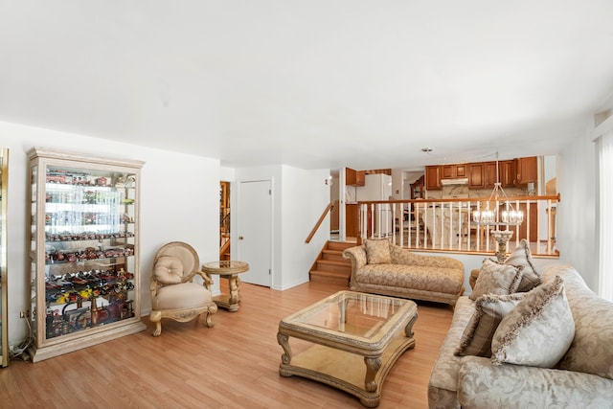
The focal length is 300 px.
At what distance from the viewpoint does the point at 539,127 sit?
127 inches

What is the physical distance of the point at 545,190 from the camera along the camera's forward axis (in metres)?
6.39

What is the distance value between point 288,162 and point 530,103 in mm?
3496

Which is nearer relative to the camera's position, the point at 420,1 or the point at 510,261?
the point at 420,1

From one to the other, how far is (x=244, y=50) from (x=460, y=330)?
8.05 ft

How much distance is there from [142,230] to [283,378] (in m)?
2.70

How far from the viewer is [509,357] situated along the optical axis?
56.6 inches

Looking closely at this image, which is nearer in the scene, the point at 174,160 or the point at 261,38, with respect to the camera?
the point at 261,38

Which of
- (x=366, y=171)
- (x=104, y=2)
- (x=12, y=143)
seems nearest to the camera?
(x=104, y=2)

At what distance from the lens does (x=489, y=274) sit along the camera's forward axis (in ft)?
9.42

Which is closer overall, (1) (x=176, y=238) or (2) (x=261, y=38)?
(2) (x=261, y=38)

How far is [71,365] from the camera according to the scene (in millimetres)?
2719

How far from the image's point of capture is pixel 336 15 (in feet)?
4.44

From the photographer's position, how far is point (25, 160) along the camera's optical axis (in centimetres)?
306

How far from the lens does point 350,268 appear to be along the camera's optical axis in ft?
19.1

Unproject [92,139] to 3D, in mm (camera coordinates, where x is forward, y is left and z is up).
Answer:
(3527, 2478, 754)

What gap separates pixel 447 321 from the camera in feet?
12.7

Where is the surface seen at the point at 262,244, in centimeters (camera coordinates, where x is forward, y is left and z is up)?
(561, 80, -74)

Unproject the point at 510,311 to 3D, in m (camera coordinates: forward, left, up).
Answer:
(1.67, -1.11, -0.59)

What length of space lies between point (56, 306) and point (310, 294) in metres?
3.30

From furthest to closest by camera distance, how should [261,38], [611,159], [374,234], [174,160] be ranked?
[374,234]
[174,160]
[611,159]
[261,38]

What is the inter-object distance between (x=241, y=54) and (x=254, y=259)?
449 cm

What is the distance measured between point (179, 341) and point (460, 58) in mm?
3514
